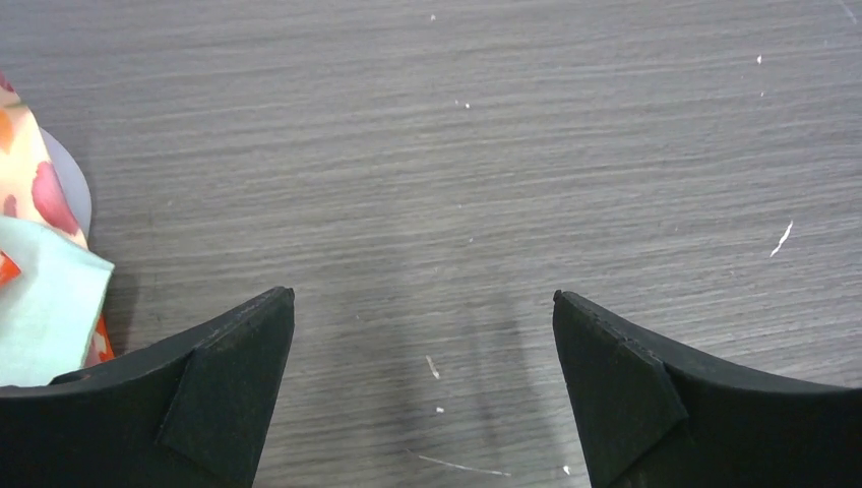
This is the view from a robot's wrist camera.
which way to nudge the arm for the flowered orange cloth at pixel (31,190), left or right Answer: left
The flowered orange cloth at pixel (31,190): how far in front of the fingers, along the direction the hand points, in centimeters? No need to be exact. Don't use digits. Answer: five centimetres
